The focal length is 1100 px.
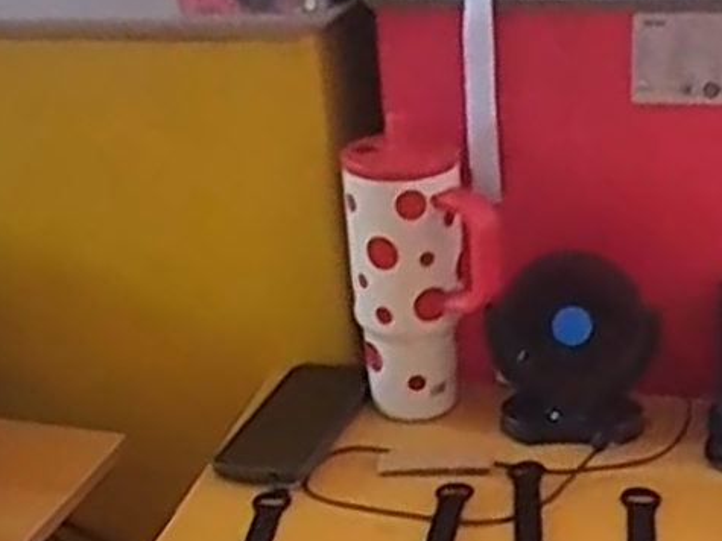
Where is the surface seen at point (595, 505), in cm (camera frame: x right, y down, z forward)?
(16.5, 16.5, 75.5)

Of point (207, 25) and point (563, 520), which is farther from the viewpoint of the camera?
point (207, 25)

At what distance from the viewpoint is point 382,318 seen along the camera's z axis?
0.84m

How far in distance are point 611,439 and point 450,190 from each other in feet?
0.75

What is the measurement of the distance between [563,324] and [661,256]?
12.4cm

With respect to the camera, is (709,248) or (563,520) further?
(709,248)

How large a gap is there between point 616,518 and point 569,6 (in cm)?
36.6

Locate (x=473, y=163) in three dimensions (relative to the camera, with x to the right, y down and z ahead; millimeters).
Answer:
(86, -81, 832)

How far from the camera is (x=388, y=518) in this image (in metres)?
0.76

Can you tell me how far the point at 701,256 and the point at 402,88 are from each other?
268 millimetres

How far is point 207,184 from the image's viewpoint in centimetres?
127.0

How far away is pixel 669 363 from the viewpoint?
34.58 inches

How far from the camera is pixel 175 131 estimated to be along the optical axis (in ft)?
3.98

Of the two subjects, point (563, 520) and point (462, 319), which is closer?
point (563, 520)

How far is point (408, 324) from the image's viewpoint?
2.782 ft

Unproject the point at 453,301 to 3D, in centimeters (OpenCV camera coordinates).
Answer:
(7.1, 2.4, 83.2)

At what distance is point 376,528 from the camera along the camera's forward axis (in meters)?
0.76

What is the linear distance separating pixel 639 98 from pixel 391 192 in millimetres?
196

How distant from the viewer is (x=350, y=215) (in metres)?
0.83

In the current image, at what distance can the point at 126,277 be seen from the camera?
1.27 m

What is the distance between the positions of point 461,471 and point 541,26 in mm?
333
